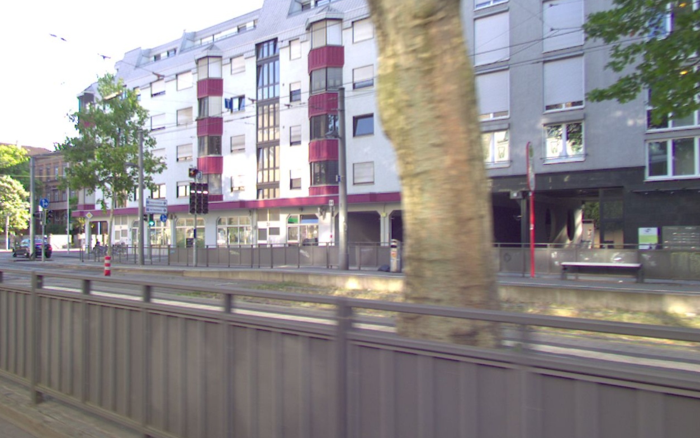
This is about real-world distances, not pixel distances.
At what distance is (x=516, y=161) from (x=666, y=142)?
19.7 ft

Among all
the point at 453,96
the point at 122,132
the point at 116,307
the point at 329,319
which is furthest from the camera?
the point at 122,132

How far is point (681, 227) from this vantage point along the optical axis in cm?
2435

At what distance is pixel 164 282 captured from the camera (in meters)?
19.7

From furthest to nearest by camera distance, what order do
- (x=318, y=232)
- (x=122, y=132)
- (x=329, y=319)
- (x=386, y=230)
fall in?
(x=318, y=232)
(x=386, y=230)
(x=122, y=132)
(x=329, y=319)

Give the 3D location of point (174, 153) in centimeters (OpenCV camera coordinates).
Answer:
(-1387, -504, 4276)

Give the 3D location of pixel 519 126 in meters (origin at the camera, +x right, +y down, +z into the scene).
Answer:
(8.03, -4.33, 28.03)

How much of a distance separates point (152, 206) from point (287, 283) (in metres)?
24.9

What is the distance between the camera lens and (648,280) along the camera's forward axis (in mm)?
15055

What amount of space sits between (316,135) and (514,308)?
24.6 m

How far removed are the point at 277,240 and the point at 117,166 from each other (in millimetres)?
12561

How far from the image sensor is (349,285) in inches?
625

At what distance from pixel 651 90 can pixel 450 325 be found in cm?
986

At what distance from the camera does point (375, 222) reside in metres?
38.2

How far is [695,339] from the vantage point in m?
9.14

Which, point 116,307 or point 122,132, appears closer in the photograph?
point 116,307

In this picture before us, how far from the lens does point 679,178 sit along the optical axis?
85.6 ft

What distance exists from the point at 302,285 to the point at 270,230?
2042 centimetres

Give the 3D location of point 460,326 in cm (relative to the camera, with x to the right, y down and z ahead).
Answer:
(191, 183, 1003)

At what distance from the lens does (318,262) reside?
2104 centimetres

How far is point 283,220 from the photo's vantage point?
119 ft

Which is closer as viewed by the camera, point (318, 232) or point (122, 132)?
point (122, 132)

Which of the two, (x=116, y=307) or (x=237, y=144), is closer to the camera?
(x=116, y=307)
